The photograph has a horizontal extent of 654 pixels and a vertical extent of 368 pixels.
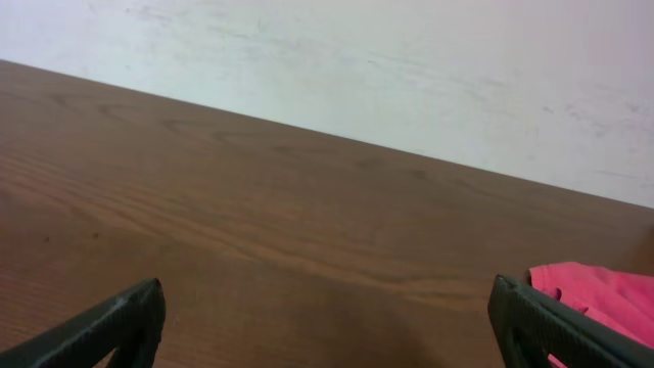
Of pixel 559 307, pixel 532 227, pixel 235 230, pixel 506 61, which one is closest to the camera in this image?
pixel 559 307

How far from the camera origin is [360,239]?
1.234 feet

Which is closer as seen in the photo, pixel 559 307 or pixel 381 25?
pixel 559 307

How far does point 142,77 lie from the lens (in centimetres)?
60.5

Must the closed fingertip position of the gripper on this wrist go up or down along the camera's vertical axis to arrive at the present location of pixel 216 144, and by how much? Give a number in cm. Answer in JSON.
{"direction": "up", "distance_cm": 9.2}

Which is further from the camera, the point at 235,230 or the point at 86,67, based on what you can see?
the point at 86,67

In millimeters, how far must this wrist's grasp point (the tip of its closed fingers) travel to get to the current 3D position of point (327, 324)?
202

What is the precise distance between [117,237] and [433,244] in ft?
1.110

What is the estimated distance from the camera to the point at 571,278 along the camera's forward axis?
37.0 cm

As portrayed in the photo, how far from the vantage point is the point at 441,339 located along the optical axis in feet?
0.932

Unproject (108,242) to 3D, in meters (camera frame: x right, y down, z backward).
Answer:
(-0.202, 0.056, -0.308)

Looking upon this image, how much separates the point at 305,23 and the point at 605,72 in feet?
1.506

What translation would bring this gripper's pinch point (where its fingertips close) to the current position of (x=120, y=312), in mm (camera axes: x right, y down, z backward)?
(-47, -5, 19)

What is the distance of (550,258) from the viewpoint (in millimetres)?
410

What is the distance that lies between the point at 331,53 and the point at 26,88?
0.514 m

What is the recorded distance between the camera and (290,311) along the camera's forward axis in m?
0.282

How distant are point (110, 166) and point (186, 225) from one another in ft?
0.493

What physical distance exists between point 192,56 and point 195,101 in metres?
0.080

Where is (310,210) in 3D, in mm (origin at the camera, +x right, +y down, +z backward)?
(-17, 33, -406)

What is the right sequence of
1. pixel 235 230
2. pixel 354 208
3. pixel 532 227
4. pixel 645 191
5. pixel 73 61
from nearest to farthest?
pixel 235 230 → pixel 354 208 → pixel 532 227 → pixel 645 191 → pixel 73 61

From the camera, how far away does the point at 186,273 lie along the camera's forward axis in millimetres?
296

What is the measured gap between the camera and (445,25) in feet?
1.597

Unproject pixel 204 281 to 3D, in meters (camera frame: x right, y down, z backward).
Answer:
(-0.105, 0.088, -0.292)

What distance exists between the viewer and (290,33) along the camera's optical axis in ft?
1.718

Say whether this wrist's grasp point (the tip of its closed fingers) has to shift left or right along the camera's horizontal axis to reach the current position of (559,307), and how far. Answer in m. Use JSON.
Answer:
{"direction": "right", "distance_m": 0.052}

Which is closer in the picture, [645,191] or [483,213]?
[483,213]

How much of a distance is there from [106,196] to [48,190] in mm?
60
